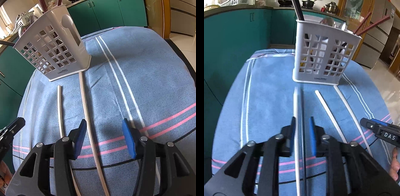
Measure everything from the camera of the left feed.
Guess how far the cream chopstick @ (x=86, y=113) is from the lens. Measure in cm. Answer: 15.1 centimeters
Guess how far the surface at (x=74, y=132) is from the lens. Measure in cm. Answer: 9.0 centimeters
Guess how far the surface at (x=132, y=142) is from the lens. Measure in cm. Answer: 7.1 centimeters
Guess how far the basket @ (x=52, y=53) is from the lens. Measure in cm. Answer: 15.7 centimeters
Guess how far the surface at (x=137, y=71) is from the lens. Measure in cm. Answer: 15.6 centimeters
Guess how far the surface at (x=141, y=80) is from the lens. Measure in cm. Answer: 14.4 centimeters
